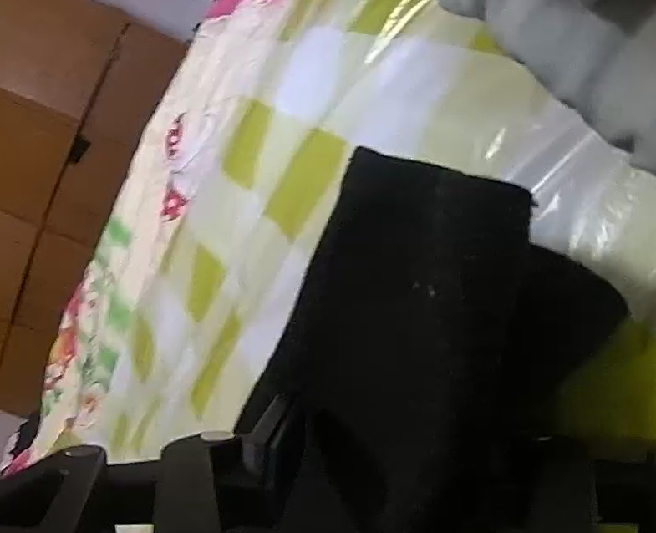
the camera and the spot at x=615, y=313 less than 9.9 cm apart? Nope.
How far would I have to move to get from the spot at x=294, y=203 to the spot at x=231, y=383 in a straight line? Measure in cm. 10.0
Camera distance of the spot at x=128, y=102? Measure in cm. 218.4
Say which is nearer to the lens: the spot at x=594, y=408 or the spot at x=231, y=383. spot at x=594, y=408
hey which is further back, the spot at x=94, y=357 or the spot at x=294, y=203 spot at x=94, y=357
